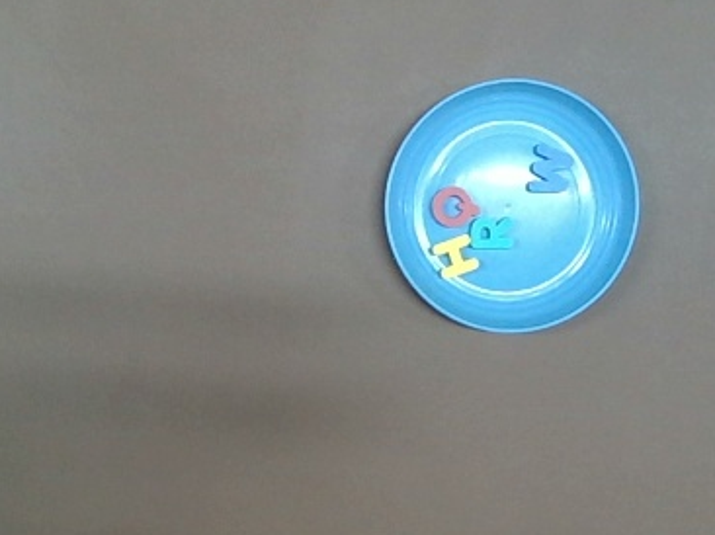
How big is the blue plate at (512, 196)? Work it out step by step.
Real size: about 19.7 cm
Edges: (385, 205), (637, 205)
Size in the image = 637 - 385 = 252 px
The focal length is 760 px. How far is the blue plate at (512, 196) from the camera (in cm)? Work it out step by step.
Depth = focal length * real size / size in the image = 760 * 19.7 / 252 = 59.4 cm
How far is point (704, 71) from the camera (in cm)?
59.6
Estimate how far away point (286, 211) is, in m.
0.617
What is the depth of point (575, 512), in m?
0.636
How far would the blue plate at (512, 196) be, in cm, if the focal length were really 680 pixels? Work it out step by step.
Depth = focal length * real size / size in the image = 680 * 19.7 / 252 = 53.2 cm
